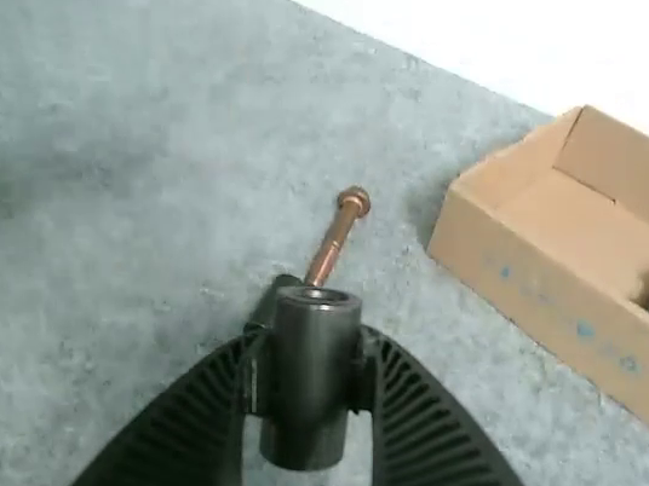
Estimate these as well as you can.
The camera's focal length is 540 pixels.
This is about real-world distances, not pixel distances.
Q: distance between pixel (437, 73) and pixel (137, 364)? 0.352 m
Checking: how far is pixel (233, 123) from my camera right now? 0.366 m
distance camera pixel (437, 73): 0.466 m
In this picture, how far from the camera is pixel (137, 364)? 0.233 m
